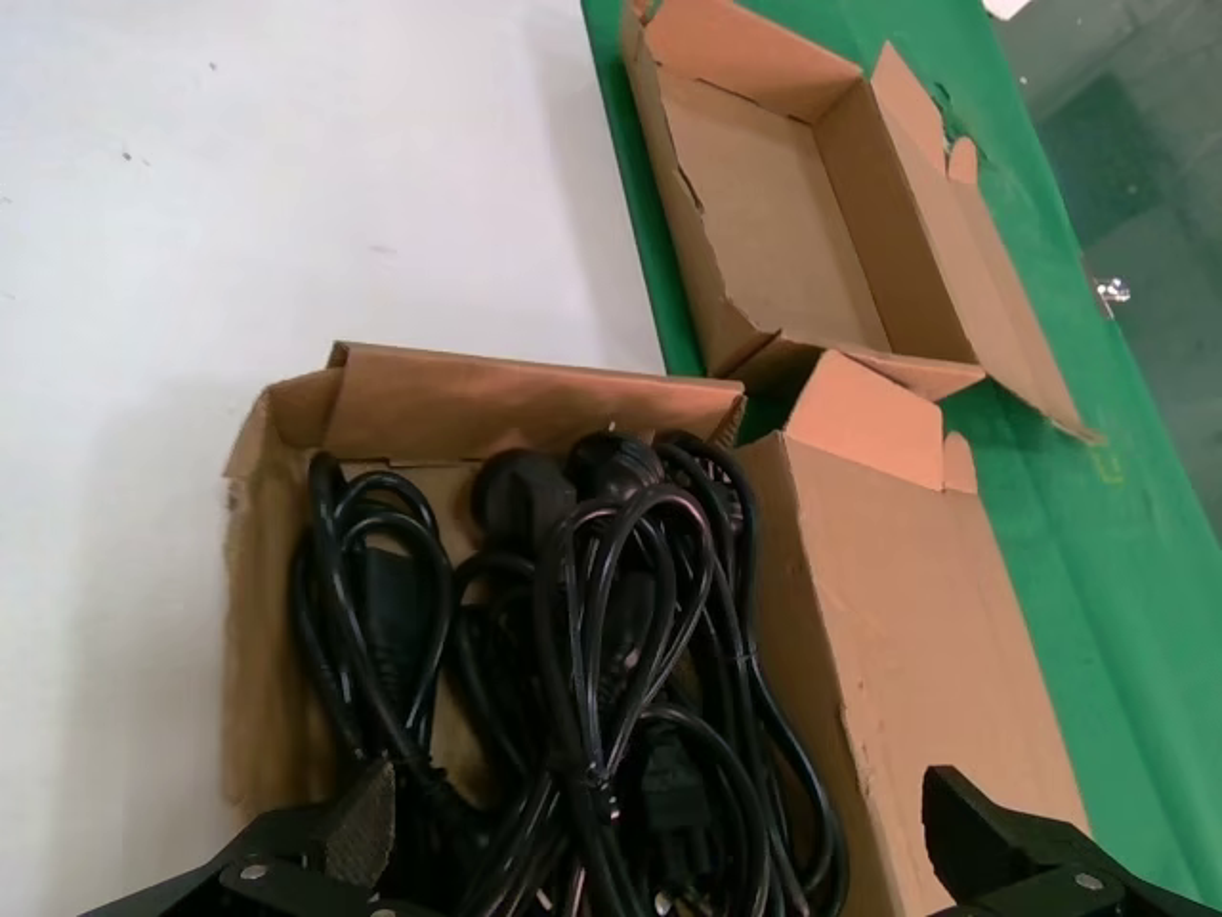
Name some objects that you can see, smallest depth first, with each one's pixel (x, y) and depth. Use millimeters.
- black power cable: [600, 648]; 237 mm
- brown cardboard box: [894, 642]; 340 mm
- brown cardboard box: [812, 207]; 515 mm

